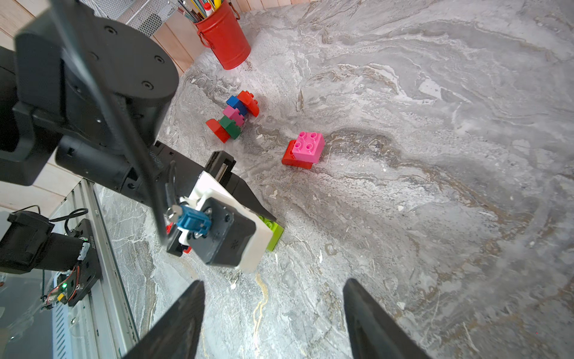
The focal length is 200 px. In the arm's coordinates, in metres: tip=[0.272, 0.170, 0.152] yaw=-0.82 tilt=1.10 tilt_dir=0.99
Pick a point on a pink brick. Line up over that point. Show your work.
Pink brick: pixel (306, 149)
Spot straight below the gripper: (335, 306)
Error right in the image: about -0.004 m
Error up in the image: about 0.157 m
Image right, in the arm's axes = (cos(yaw), sin(yaw)) = (cos(-0.82), sin(-0.82)) = (0.682, -0.731)
Image up, in the arm's axes = (-sin(yaw), cos(yaw)) = (0.731, 0.682)
Move = error right * image right + error up * image up = -0.004 * (0.682, -0.731) + 0.157 * (0.731, 0.682) = (0.112, 0.110) m
New position = tip + move = (0.272, 0.170) + (0.112, 0.110) = (0.384, 0.280) m
Distance to move = sqrt(0.112^2 + 0.110^2) = 0.157 m
Lined up before the move (within 0.02 m)? 0.157 >= 0.02, so no
